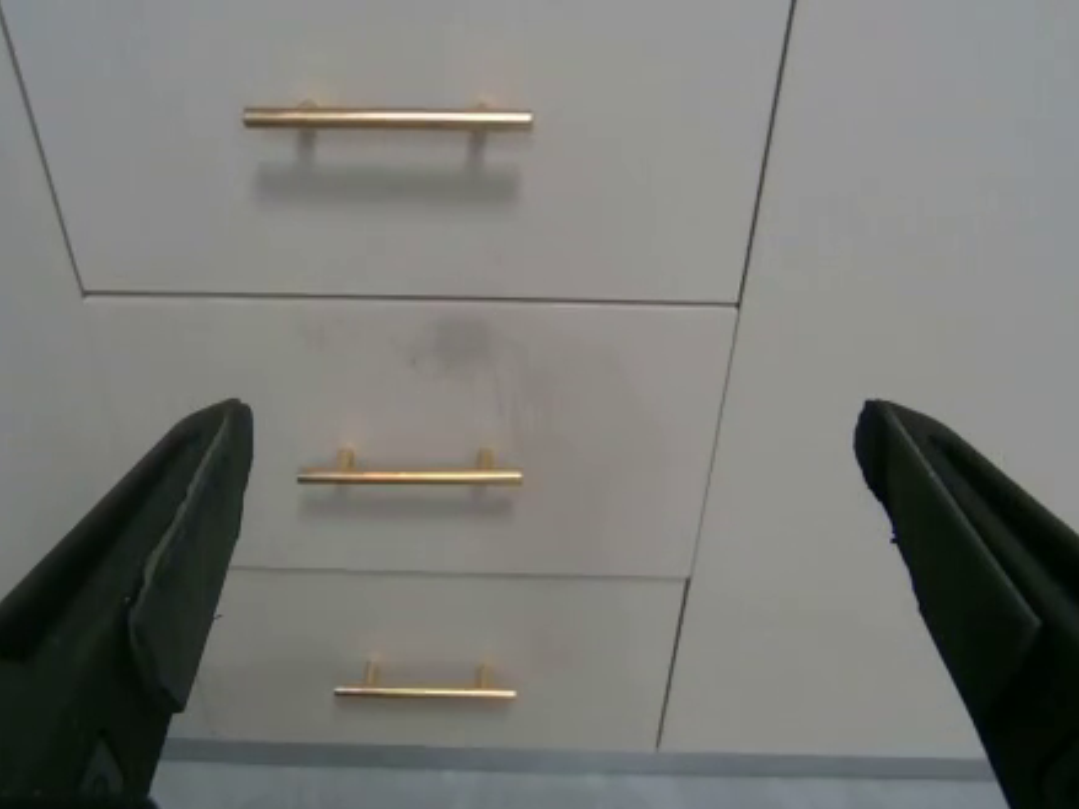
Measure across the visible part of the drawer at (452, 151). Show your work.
Real size ≈ 38.6 cm
Endpoints: (45, 151), (763, 151)
Apparent size = 763 - 45 = 718 px
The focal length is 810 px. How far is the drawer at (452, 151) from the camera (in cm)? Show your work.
Distance = focal length * real size / apparent size = 810 * 38.6 / 718 = 43.5 cm
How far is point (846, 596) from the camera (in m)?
0.622
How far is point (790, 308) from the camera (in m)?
0.477
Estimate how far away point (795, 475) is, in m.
0.552
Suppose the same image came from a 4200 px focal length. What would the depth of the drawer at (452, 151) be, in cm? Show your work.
Distance = focal length * real size / apparent size = 4200 * 38.6 / 718 = 225.8 cm
